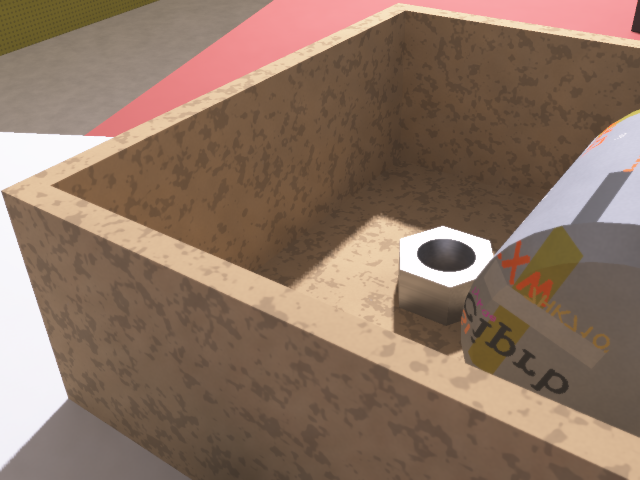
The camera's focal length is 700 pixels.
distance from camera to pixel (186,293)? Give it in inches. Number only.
5.8
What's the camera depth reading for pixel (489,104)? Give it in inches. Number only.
11.7
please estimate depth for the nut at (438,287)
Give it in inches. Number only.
9.1
